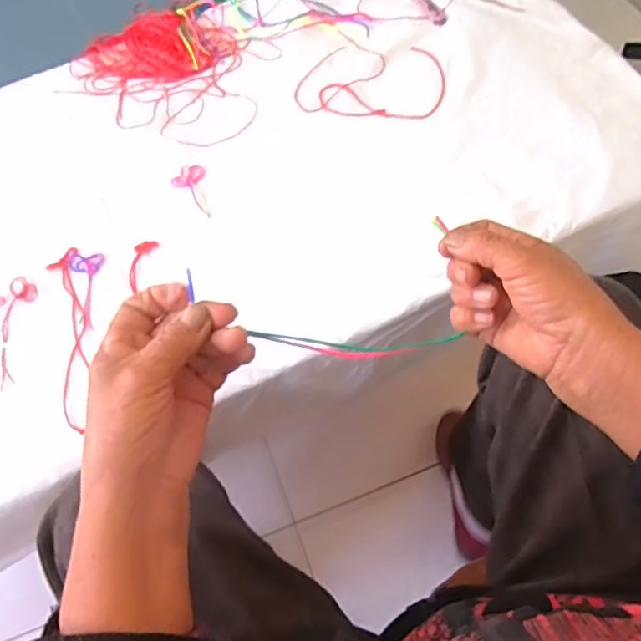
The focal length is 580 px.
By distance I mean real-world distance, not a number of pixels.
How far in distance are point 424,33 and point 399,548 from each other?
762 millimetres

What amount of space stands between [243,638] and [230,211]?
1.472 feet

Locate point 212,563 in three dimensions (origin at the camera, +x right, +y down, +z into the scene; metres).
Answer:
(-0.080, 0.181, 0.423)

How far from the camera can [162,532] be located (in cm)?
31.2

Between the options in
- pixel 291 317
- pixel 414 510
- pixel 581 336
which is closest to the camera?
pixel 581 336

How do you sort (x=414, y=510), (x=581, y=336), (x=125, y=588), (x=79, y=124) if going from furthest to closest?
1. (x=414, y=510)
2. (x=79, y=124)
3. (x=581, y=336)
4. (x=125, y=588)

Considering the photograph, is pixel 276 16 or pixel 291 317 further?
pixel 276 16

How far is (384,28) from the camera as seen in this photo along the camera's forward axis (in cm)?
81.5

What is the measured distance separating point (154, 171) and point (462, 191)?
1.204 feet

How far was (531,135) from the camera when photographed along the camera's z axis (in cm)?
69.3

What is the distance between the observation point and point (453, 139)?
2.320ft

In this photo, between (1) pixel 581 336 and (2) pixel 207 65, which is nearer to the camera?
(1) pixel 581 336

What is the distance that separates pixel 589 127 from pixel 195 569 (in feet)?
2.10

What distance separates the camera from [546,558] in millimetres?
426

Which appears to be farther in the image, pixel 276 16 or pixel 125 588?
pixel 276 16

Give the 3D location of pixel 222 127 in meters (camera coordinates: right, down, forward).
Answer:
(-0.120, -0.238, 0.733)

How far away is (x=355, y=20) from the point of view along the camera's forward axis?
0.83 m

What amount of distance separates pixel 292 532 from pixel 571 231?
58.6 centimetres

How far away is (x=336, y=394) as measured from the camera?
623 millimetres

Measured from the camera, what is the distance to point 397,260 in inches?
24.51

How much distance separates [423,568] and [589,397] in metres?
0.66

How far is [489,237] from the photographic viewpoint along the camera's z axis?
0.35m

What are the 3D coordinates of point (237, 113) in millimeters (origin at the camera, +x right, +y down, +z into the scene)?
(-103, -259, 743)
